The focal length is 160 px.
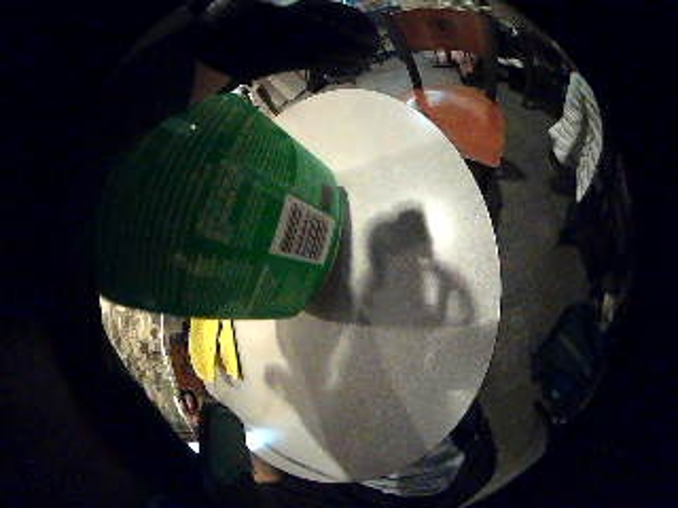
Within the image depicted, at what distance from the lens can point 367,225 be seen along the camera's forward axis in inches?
3.85

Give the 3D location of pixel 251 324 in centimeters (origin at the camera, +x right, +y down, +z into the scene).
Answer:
(-10.1, 8.7, 14.7)

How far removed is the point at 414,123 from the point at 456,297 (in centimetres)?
11.7

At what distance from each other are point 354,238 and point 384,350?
0.067 meters

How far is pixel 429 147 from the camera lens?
8.4cm

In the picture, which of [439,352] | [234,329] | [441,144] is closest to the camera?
[439,352]

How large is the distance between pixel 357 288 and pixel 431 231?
52 millimetres

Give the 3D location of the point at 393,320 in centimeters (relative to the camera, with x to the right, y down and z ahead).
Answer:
(2.5, 3.9, 7.5)

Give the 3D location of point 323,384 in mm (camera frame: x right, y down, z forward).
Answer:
(-14, 95, 85)

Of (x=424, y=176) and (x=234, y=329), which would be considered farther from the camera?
(x=234, y=329)

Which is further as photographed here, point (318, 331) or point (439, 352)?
point (318, 331)

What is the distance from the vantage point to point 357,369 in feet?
0.252

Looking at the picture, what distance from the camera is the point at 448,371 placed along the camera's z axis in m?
0.050

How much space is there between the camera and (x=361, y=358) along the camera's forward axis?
0.255 ft

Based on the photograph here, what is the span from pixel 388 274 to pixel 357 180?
0.070m

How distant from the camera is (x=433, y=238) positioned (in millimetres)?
73

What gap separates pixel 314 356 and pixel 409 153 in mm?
151

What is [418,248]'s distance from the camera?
0.249 ft

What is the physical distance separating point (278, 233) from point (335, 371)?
0.089 metres

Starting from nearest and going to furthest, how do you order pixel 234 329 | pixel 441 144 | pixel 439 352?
pixel 439 352 → pixel 441 144 → pixel 234 329

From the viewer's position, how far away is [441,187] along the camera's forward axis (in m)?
0.075

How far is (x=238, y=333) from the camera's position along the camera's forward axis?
0.520 feet
